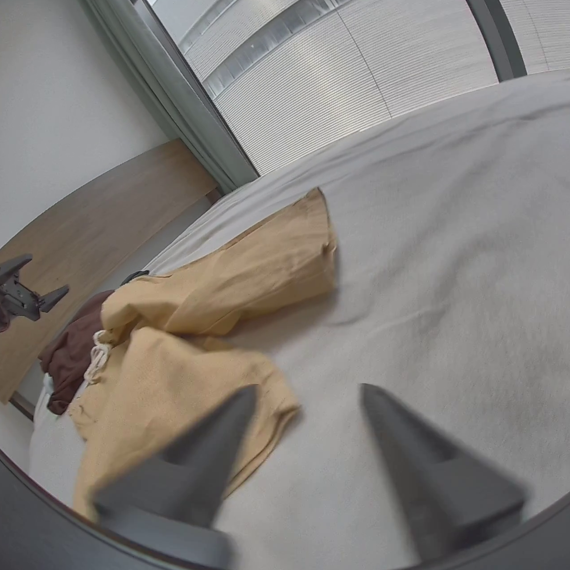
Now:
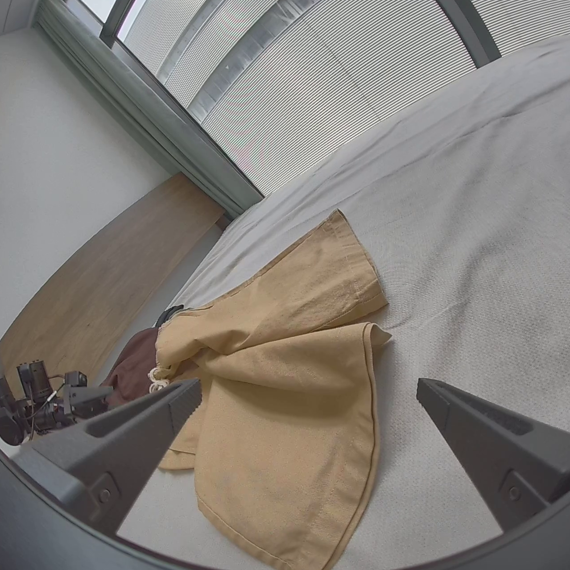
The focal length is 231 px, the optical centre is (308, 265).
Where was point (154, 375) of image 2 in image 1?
[98, 338]
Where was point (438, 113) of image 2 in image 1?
[451, 113]
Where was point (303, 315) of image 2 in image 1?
[230, 289]
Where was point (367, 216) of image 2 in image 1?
[348, 198]
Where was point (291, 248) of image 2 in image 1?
[262, 224]
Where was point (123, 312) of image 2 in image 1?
[94, 271]
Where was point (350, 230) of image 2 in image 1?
[324, 209]
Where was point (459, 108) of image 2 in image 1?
[473, 111]
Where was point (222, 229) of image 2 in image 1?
[211, 203]
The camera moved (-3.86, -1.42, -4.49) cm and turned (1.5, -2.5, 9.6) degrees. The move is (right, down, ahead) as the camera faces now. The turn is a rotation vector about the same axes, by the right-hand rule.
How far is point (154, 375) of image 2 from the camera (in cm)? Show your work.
In image 1: (98, 338)
Lens distortion: too large to triangulate
Depth by eye ≈ 36.3 cm
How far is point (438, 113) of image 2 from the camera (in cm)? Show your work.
In image 1: (451, 113)
Lens distortion: too large to triangulate
Depth by eye ≈ 47.2 cm
